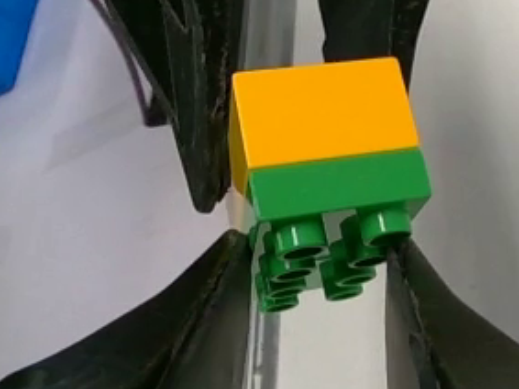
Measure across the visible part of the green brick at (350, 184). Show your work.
Real size: about 3.2 cm
Opposite edges: (249, 188), (429, 181)
Size in the image = sqrt((429 - 249)^2 + (188 - 181)^2) = 180 px
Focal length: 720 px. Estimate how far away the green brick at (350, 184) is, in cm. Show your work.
Depth = focal length * real size / size in the image = 720 * 3.2 / 180 = 12.8 cm
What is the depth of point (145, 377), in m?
0.075
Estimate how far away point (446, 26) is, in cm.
48.0
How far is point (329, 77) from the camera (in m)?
0.134
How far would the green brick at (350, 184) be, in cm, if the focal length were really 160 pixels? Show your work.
Depth = focal length * real size / size in the image = 160 * 3.2 / 180 = 2.8 cm
